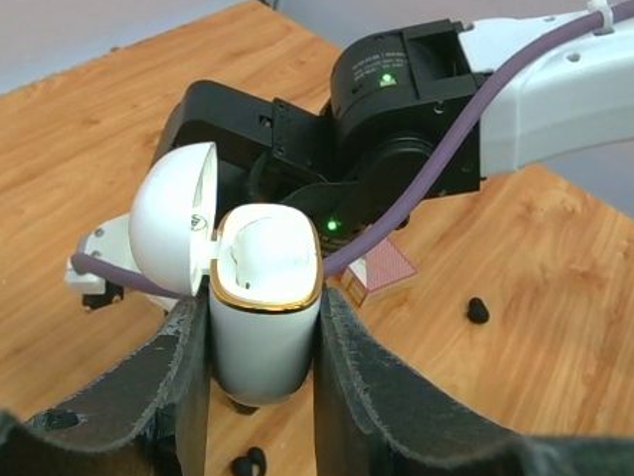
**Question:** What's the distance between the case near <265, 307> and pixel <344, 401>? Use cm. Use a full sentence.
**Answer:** The case near <265, 307> and pixel <344, 401> sit about 3.2 centimeters from each other.

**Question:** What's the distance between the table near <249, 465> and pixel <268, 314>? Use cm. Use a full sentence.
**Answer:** The table near <249, 465> and pixel <268, 314> sit about 34.9 centimeters from each other.

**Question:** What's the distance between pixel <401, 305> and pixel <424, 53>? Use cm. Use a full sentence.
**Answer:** Pixel <401, 305> and pixel <424, 53> sit about 33.1 centimeters from each other.

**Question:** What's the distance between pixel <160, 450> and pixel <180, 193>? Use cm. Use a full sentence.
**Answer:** Pixel <160, 450> and pixel <180, 193> sit about 5.8 centimeters from each other.

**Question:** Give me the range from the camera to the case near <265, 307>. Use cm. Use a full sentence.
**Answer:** Along the camera's viewing axis, the case near <265, 307> is 11.5 centimeters out.

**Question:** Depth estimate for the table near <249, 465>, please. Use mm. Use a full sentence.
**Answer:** The z-distance from the camera to the table near <249, 465> is 431 millimeters.

